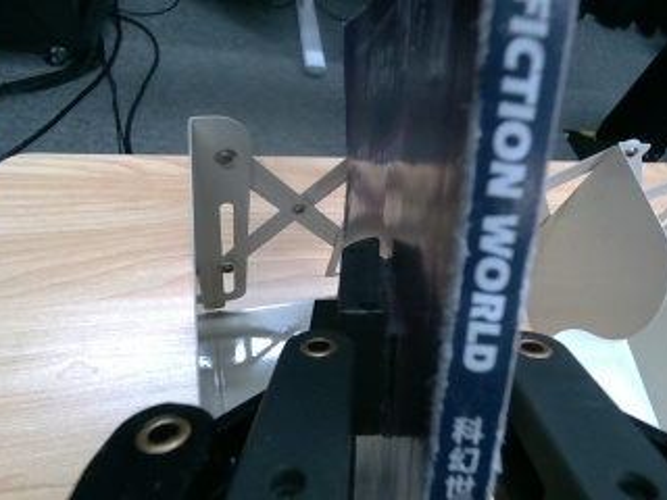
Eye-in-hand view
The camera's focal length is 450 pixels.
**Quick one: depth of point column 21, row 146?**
Maybe 1117 mm.

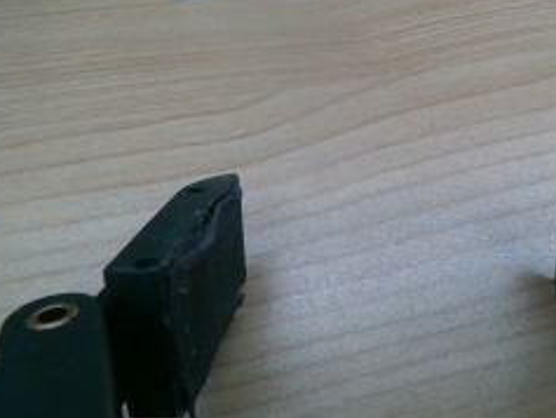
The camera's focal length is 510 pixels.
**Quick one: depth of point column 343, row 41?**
Maybe 145 mm.

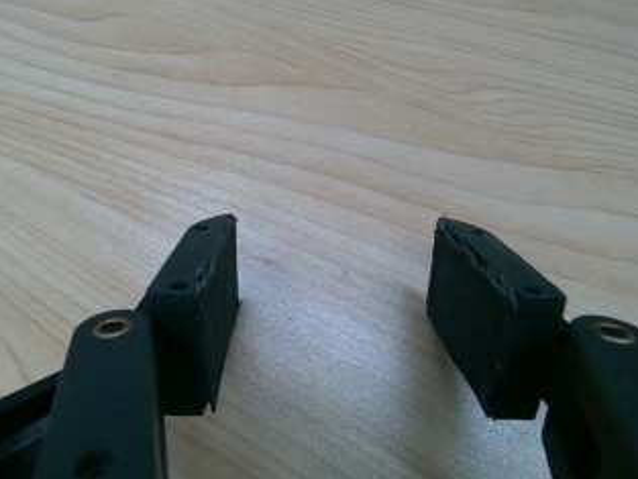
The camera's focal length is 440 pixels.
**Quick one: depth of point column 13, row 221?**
Maybe 119 mm.

